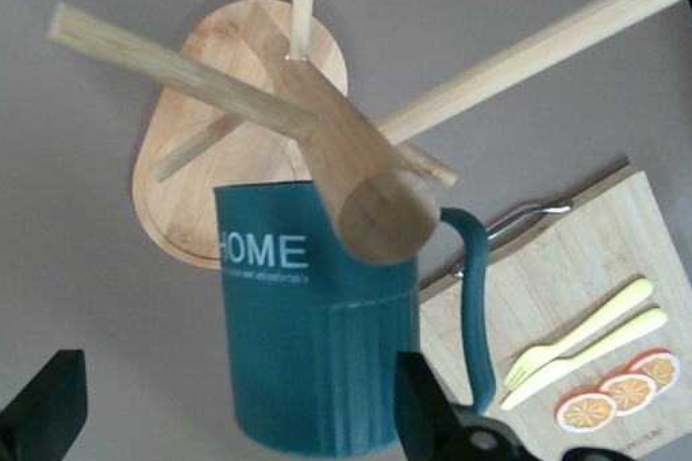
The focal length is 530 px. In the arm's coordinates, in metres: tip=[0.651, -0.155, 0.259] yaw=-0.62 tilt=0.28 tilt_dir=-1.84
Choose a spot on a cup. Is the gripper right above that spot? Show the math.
Cup: pixel (320, 319)
Spot straight below the gripper: (236, 324)
Error right in the image ≈ 0.028 m
Error up in the image ≈ 0.013 m
Image right, in the arm's axes = (cos(yaw), sin(yaw)) = (cos(-0.62), sin(-0.62)) = (0.814, -0.581)
Image up, in the arm's axes = (-sin(yaw), cos(yaw)) = (0.581, 0.814)
Move = error right * image right + error up * image up = 0.028 * (0.814, -0.581) + 0.013 * (0.581, 0.814) = (0.030, -0.006) m
Goal = tip + move = (0.651, -0.155) + (0.030, -0.006) = (0.681, -0.161) m
Distance to move = sqrt(0.030^2 + (-0.006)^2) = 0.031 m
Lined up (within 0.02 m)? 0.031 >= 0.02, so no
